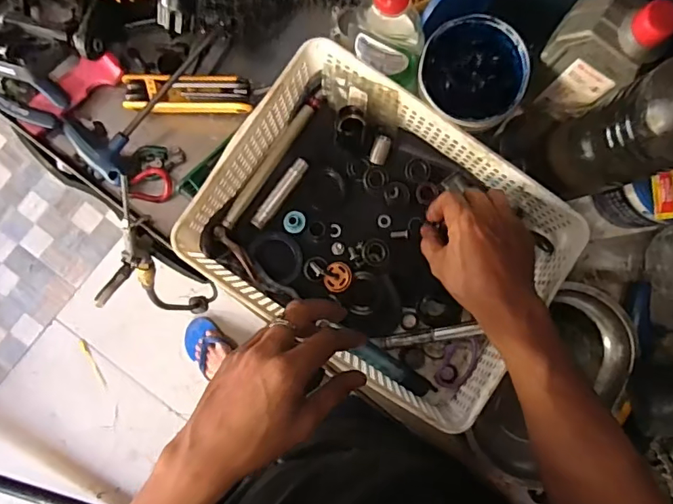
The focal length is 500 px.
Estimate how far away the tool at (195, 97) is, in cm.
52.1
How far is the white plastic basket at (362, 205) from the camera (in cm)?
50.4
